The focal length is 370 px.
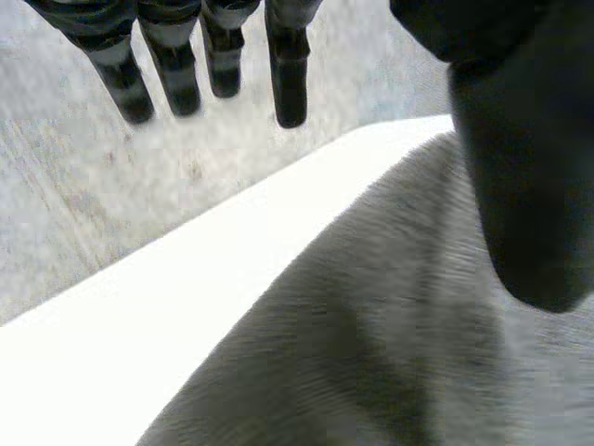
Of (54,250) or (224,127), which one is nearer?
(54,250)

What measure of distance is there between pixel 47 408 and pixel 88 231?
0.989 ft

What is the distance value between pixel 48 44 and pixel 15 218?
0.244 metres

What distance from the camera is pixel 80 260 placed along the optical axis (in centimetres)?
55.0

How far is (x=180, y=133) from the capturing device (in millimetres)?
623

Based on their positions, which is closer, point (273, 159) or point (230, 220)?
point (230, 220)

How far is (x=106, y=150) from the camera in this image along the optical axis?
0.555 m

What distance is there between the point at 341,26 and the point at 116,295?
0.723 metres

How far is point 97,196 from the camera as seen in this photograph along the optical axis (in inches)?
21.86

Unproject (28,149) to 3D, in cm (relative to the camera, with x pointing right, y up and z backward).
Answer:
(-37.0, 10.6, -49.6)

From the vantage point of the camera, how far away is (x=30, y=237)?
50.8cm

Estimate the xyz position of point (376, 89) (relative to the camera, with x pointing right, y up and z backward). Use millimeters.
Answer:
(197, 343, -912)

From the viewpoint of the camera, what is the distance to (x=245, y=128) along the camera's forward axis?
69.9 centimetres

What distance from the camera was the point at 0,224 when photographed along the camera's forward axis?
0.487 m

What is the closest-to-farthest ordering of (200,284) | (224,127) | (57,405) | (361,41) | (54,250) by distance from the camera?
(57,405) → (200,284) → (54,250) → (224,127) → (361,41)

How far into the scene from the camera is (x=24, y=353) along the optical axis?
409 millimetres

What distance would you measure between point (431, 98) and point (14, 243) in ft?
3.408

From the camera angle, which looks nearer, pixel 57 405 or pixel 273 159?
pixel 57 405

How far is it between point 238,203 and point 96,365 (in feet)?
1.202

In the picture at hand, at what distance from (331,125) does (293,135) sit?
0.367 ft

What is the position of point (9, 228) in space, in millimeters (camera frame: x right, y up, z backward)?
(-393, -3, -493)

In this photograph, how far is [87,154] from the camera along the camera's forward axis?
0.540 meters

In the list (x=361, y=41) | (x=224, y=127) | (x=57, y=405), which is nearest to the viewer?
(x=57, y=405)
